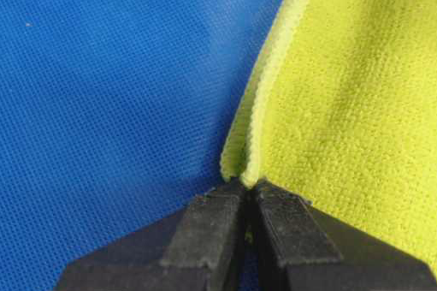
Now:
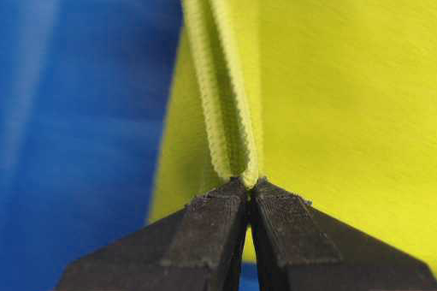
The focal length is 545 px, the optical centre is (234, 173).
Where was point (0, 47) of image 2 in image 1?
out of view
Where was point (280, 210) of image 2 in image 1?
on the gripper
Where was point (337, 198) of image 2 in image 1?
out of view
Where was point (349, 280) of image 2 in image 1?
on the gripper
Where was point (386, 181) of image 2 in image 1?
out of view
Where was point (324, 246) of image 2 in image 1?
on the gripper
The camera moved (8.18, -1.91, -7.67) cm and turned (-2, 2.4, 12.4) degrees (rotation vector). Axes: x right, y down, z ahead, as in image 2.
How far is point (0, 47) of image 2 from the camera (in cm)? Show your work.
In image 1: out of view, so can't triangulate
Depth ≈ 26.3 cm
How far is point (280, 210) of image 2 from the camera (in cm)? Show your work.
In image 1: it moves with the camera, so can't triangulate
Depth ≈ 11.3 cm
